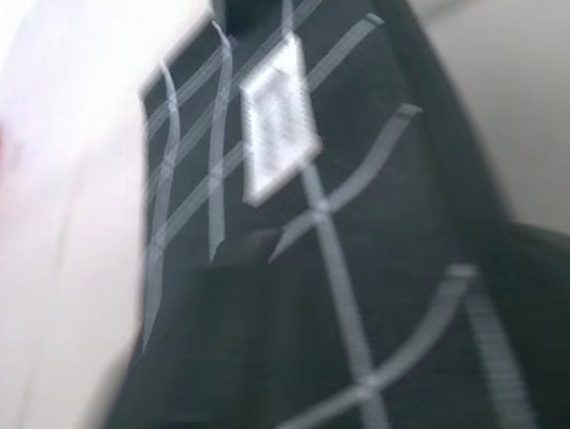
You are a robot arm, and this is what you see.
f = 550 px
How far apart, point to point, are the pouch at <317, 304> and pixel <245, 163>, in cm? 5.7
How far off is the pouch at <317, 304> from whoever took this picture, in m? 0.112
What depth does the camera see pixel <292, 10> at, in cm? 16.6
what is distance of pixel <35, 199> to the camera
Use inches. 14.2
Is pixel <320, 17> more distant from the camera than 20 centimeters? No.
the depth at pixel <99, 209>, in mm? 269
